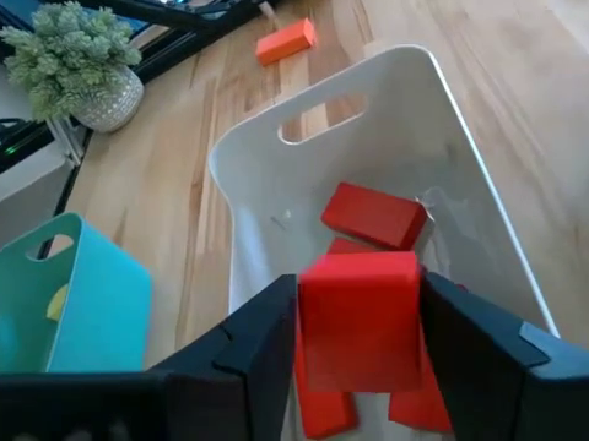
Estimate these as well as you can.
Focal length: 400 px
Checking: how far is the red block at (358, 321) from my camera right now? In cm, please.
9.7 cm

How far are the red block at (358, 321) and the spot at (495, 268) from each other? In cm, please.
13.2 cm

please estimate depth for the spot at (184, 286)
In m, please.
0.321 m

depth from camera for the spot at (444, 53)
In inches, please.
11.7 in

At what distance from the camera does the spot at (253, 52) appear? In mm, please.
456 mm

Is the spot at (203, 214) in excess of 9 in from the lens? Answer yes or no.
yes

